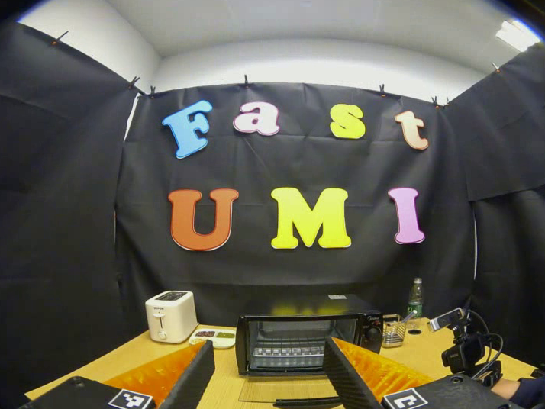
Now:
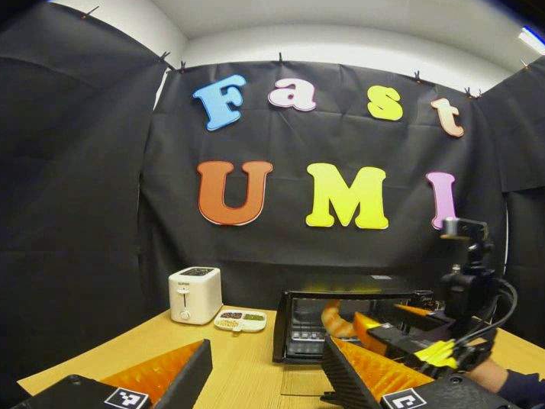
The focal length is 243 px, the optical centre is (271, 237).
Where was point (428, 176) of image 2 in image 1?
[390, 193]
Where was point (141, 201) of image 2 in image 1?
[117, 230]
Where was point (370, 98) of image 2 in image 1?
[333, 118]
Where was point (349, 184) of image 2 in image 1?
[311, 206]
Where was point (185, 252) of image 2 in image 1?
[160, 277]
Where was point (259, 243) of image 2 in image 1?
[229, 266]
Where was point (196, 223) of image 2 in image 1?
[169, 250]
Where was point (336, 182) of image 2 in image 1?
[299, 205]
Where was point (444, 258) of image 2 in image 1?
[409, 270]
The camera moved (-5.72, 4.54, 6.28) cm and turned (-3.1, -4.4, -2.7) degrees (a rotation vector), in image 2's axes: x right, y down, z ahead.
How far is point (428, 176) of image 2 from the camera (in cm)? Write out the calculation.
Same point in image 1: (390, 193)
Lens distortion: too large to triangulate
Estimated depth ≈ 83.1 cm
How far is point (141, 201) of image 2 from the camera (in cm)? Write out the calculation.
Same point in image 1: (117, 230)
Lens distortion: too large to triangulate
Estimated depth ≈ 90.9 cm
